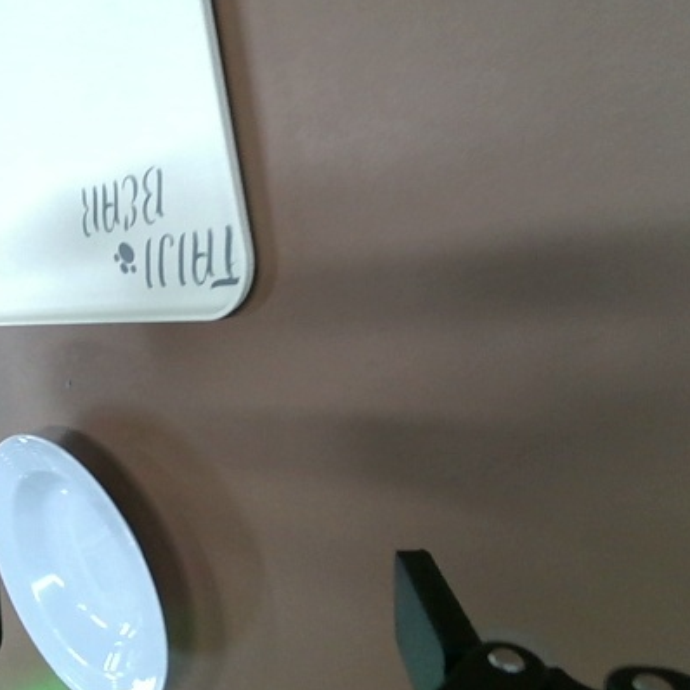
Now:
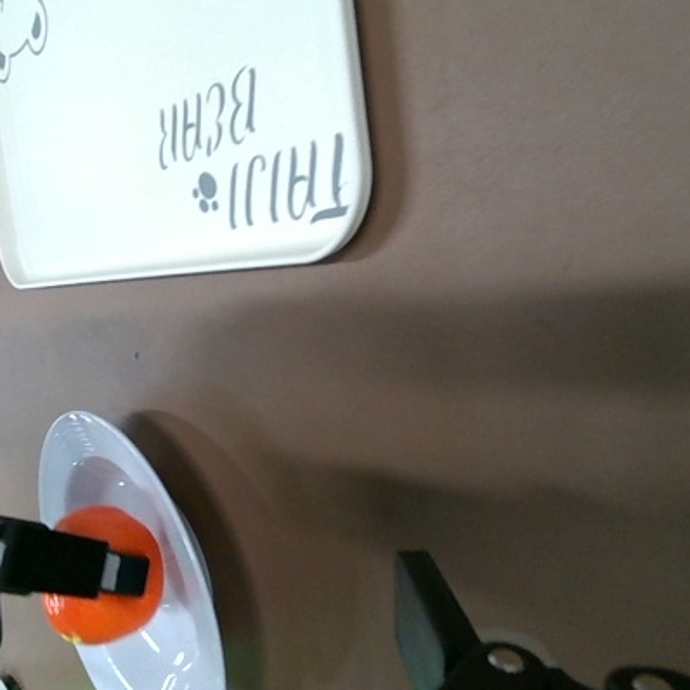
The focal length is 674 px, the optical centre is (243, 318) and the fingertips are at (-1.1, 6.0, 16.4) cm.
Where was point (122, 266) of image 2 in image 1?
[51, 312]
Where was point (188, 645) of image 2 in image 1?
[131, 616]
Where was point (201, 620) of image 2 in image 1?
[142, 593]
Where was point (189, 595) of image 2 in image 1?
[130, 574]
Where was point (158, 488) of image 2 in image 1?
[100, 492]
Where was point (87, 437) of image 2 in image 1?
[30, 455]
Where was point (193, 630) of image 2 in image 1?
[134, 602]
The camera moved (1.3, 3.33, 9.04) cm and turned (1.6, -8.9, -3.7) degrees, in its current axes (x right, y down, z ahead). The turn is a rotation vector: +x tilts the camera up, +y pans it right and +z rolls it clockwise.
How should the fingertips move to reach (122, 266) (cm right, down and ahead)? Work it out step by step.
In image 1: (51, 312)
Lens distortion: small
Without the rotation = (51, 312) rotated by (-1.6, 8.9, 3.7) degrees = (160, 322)
Shift in y = 322 - 266 = 56 px
Pixels from centre = 322 - 318 = 4 px
Depth = (focal length * move down - pixels from centre * move ahead) / shift = (674 * 3.33 - 4 * 9.04) / 56 = (2244.42 - 36.16) / 56 = 2208.26 / 56 = 39.4 cm
Right of the camera = (x - centre x) * depth / focal length = (122 - 243) * 39.4 / 674 = -7.1 cm
Down from the camera = (y - centre y) * depth / focal length = (266 - 318) * 39.4 / 674 = -3.0 cm
Offset = (right, down, depth) - fingertips = (-7.1, -3.0, 39.4) - (-1.1, 6.0, 16.4) = (-6.0, -9.0, 23.0) cm
Is that point where the fingertips would close? no
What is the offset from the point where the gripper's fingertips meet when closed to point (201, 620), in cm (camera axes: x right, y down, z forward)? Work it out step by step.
In image 1: (142, 593)
Lens distortion: small
Without the rotation = (142, 593) rotated by (-1.6, 8.9, 3.7) degrees = (229, 608)
Shift in x = 229 - 201 = 28 px
Pixels from centre = 229 - 243 = -14 px
Depth = (focal length * move right - pixels from centre * move ahead) / shift = (674 * 1.3 - (-14) * 9.04) / 28 = (876.2 - (-126.56)) / 28 = 1002.76 / 28 = 35.8 cm
Right of the camera = (x - centre x) * depth / focal length = (201 - 243) * 35.8 / 674 = -2.2 cm
Down from the camera = (y - centre y) * depth / focal length = (620 - 318) * 35.8 / 674 = 16.0 cm
Offset = (right, down, depth) - fingertips = (-2.2, 16.0, 35.8) - (-1.1, 6.0, 16.4) = (-1.1, 10.0, 19.4) cm
Is that point where the fingertips would close? no
